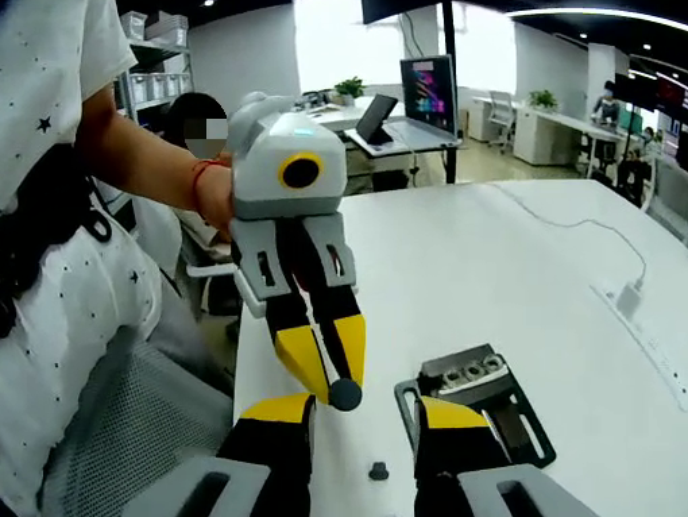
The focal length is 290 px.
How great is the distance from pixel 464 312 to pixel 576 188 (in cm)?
72.0

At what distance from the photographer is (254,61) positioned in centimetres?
322.3

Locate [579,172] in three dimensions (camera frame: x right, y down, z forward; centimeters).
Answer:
(301.3, -112.8, 264.4)

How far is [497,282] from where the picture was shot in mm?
394

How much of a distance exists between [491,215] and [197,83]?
14.493 ft

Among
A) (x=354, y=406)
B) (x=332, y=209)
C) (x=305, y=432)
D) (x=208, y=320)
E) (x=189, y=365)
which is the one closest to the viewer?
(x=305, y=432)

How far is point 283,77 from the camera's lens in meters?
3.430

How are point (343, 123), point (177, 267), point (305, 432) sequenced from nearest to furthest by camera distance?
1. point (305, 432)
2. point (177, 267)
3. point (343, 123)

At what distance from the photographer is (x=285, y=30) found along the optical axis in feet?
9.906

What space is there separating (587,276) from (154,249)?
107.7 cm

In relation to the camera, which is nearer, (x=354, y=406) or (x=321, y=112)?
(x=354, y=406)

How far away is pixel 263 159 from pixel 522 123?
3612mm

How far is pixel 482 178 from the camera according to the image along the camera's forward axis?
245.3 centimetres

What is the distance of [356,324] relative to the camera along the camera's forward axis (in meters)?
0.170

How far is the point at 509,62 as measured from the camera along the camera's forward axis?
3.183m

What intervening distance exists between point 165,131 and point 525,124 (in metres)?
3.450

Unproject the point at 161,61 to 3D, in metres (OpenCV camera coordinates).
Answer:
(-1.884, -1.989, 1.942)

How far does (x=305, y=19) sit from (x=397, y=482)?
14.967 ft

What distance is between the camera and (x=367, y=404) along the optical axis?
0.893ft

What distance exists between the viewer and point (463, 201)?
2.020ft

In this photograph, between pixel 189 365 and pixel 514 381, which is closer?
pixel 514 381

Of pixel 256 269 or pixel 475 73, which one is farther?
pixel 475 73

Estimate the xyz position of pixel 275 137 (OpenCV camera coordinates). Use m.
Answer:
(-0.040, -0.070, 0.152)
